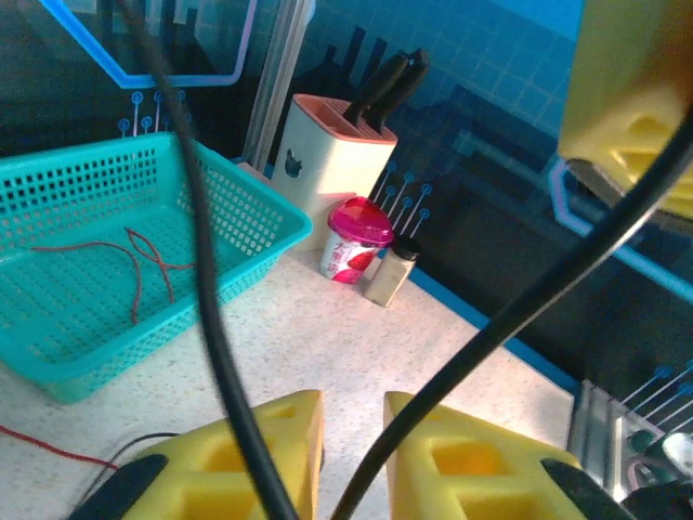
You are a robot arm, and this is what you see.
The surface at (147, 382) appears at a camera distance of 41.3 cm.
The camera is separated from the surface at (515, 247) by 66.8 cm.
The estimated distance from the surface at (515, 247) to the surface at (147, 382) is 54.9 cm.
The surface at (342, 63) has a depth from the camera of 71.0 cm.
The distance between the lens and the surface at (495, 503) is 5.8 cm.
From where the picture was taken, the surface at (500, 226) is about 66.9 cm away.
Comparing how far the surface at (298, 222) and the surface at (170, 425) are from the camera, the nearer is the surface at (170, 425).
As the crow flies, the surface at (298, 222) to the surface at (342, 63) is 33.4 cm.
